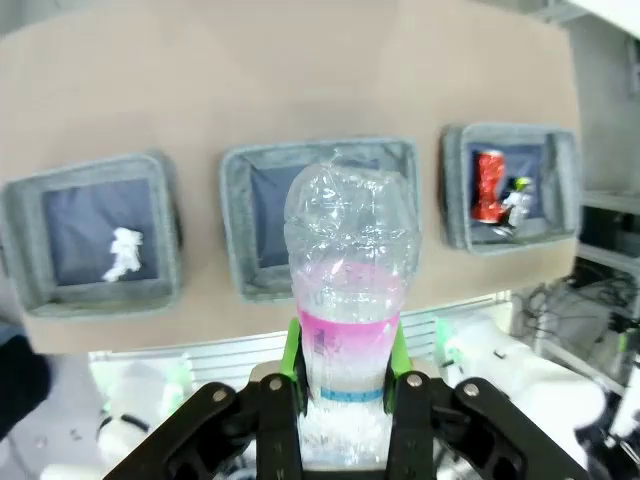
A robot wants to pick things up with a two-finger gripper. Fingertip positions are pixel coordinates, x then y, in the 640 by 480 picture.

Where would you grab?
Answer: [[114, 228], [139, 272]]

